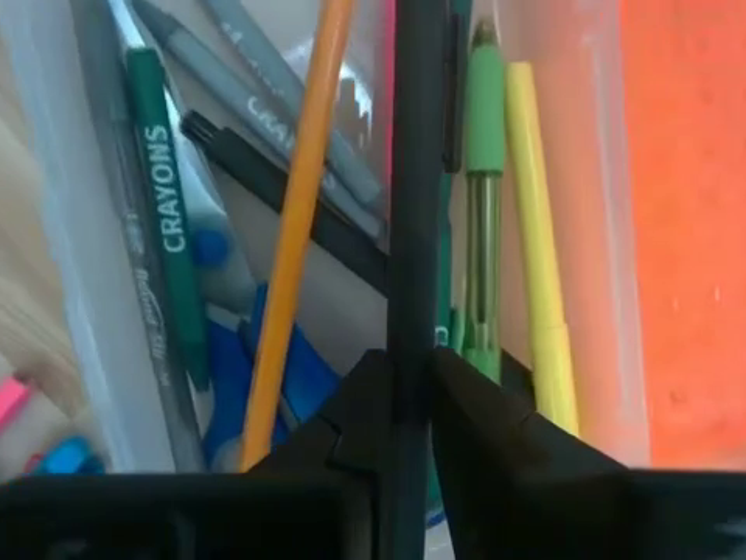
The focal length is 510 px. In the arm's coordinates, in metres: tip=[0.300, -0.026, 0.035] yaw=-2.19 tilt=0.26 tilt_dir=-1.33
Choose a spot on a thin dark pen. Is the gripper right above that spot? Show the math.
Thin dark pen: pixel (414, 187)
Spot straight below the gripper: (365, 321)
Gap right in the picture ≈ 0.001 m
Gap up in the picture ≈ 0.039 m
Picture right, in the arm's axes = (cos(yaw), sin(yaw)) = (cos(-2.19), sin(-2.19)) = (-0.580, -0.814)
Picture up, in the arm's axes = (-sin(yaw), cos(yaw)) = (0.814, -0.580)
Move = gap right * picture right + gap up * picture up = 0.001 * (-0.580, -0.814) + 0.039 * (0.814, -0.580) = (0.031, -0.023) m
New position = tip + move = (0.300, -0.026) + (0.031, -0.023) = (0.331, -0.049) m
Distance to move = sqrt(0.031^2 + (-0.023)^2) = 0.039 m
Lined up (within 0.02 m)? 0.039 >= 0.02, so no
